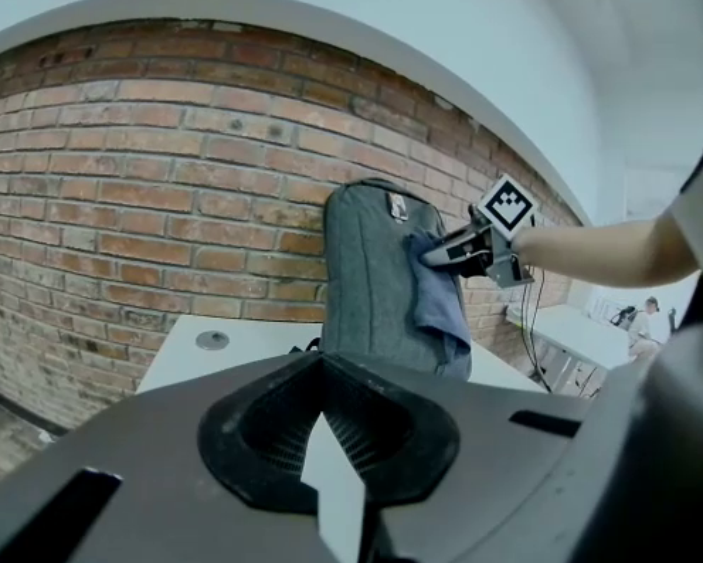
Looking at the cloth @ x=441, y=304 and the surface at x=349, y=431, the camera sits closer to the surface at x=349, y=431.
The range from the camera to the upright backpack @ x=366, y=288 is 31.1 cm.
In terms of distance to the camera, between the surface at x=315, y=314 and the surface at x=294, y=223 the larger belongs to the surface at x=315, y=314.
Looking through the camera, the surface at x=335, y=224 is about 35.9 cm away.
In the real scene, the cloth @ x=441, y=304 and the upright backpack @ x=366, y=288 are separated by 12.6 cm, point to point.
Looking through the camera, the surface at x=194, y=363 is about 30.2 cm away.
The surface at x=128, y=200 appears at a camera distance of 28.0 cm.
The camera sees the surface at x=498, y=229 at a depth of 26.6 cm.
